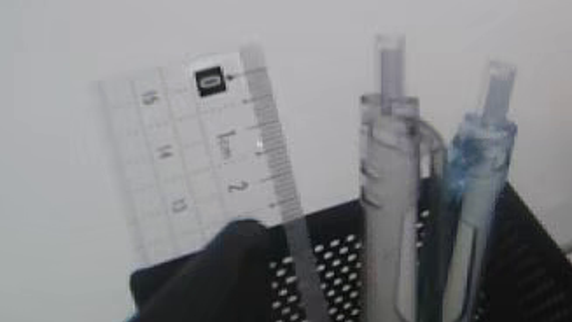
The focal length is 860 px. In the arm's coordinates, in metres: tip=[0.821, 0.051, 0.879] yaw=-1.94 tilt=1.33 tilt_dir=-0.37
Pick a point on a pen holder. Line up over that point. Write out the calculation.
Pen holder: at (529, 272)
Spot straight below the gripper: below the picture
Error right in the picture ≈ 0.022 m
Error up in the picture ≈ 0.029 m
Picture right, in the arm's axes = (cos(yaw), sin(yaw)) = (cos(-1.94), sin(-1.94)) = (-0.361, -0.933)
Picture up, in the arm's axes = (-sin(yaw), cos(yaw)) = (0.933, -0.361)
Move = error right · picture right + error up · picture up = 0.022 · (-0.361, -0.933) + 0.029 · (0.933, -0.361) = (0.019, -0.031) m
Goal = tip + move = (0.821, 0.051) + (0.019, -0.031) = (0.840, 0.020) m
Distance to move = √(0.019² + (-0.031)²) = 0.036 m
Already lined up (within 0.02 m)? 0.036 ≥ 0.02, so no
